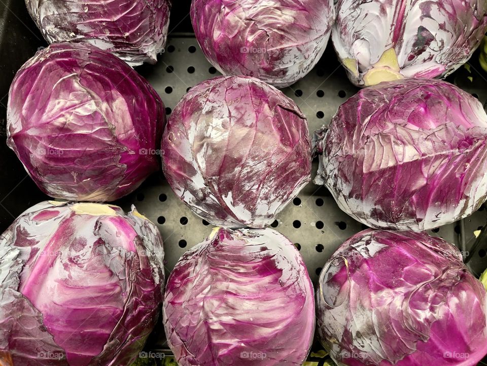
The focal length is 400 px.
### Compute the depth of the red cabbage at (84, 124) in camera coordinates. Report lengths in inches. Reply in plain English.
It's 14.5 in away.

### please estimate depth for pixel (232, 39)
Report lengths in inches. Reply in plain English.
Around 16.0 in.

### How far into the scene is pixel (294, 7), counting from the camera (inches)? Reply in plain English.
15.5 in, roughly.

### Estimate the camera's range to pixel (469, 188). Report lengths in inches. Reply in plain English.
14.9 in or so.

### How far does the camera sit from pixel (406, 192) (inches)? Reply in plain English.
The camera is 14.9 in from pixel (406, 192).

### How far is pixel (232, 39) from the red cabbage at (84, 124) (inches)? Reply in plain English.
About 6.5 in apart.

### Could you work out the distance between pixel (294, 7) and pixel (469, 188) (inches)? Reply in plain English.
Around 9.4 in.

